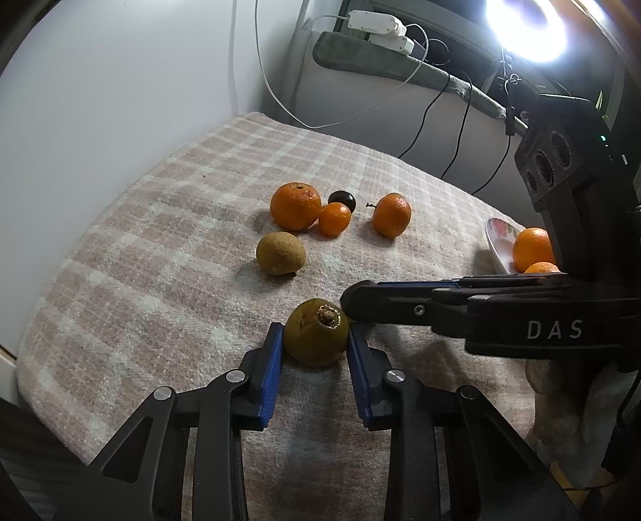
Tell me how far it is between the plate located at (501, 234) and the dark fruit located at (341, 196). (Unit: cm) about 22.1cm
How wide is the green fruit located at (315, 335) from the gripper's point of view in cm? about 3.0cm
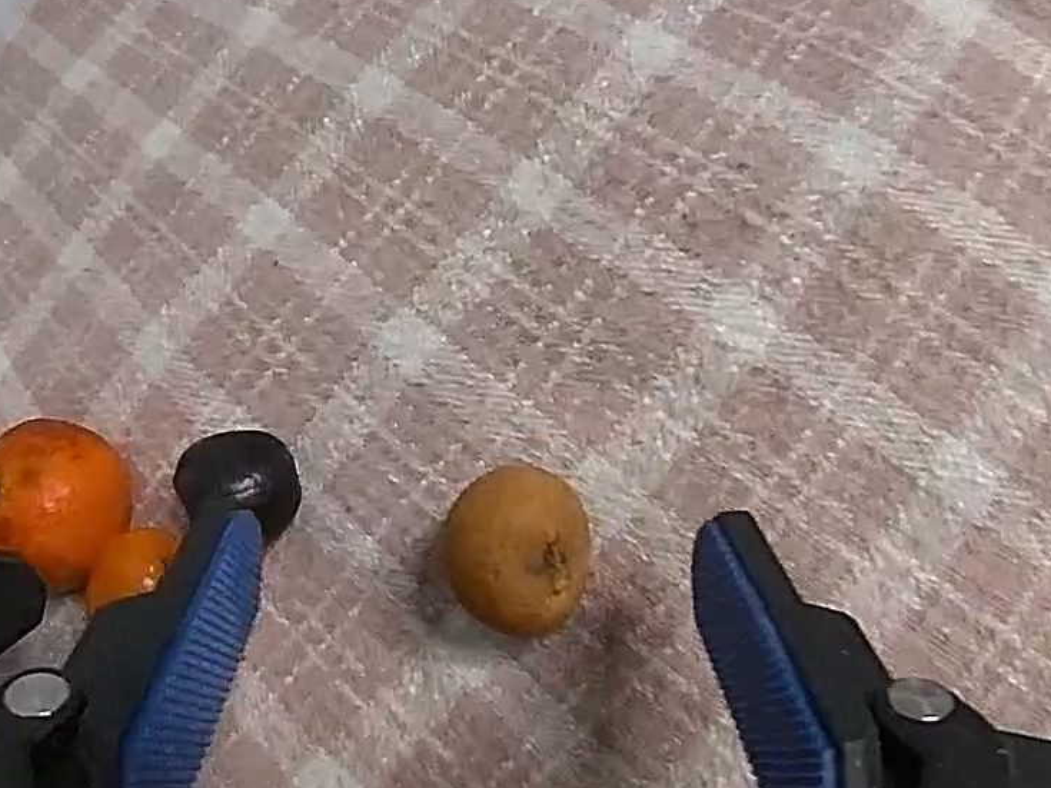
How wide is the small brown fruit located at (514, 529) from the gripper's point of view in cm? about 2.4cm
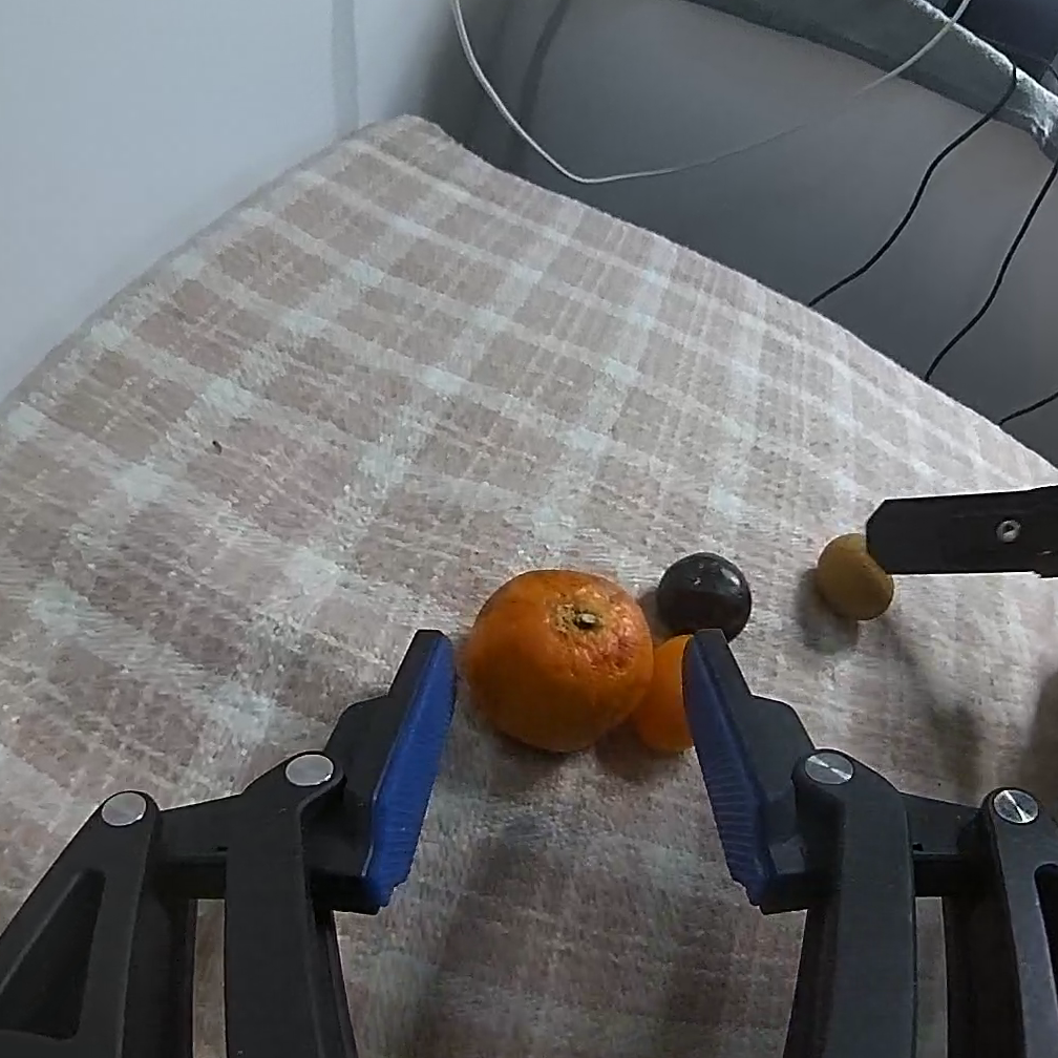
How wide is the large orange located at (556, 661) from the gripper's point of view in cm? about 3.7cm
